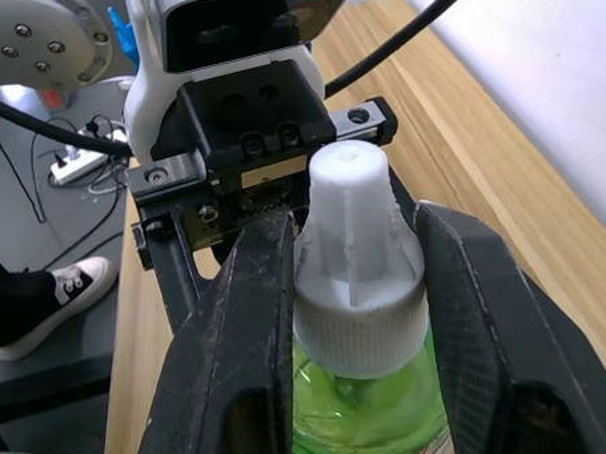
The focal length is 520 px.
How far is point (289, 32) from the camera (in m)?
0.126
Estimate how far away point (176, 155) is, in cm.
14.8
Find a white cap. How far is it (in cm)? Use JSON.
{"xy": [360, 306], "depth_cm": 8.8}
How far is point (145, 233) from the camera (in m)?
0.137
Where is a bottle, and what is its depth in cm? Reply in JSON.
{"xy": [369, 412], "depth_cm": 10.5}
